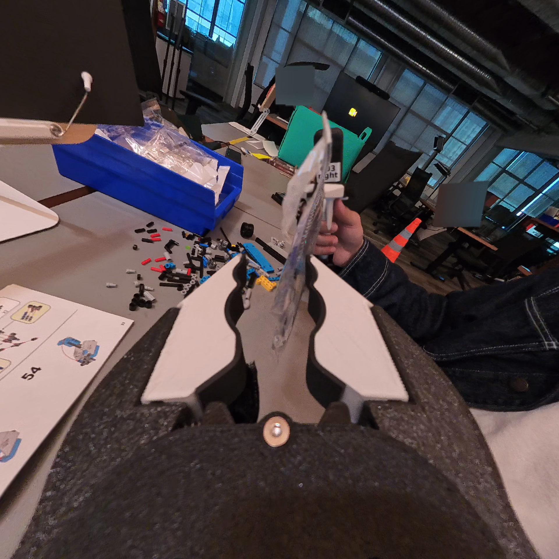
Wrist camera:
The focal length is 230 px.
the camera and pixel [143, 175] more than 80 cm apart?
no

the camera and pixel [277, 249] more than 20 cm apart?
yes

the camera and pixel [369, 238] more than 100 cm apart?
yes

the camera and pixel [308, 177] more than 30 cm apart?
no

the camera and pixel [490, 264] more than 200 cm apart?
yes

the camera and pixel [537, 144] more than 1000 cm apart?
no

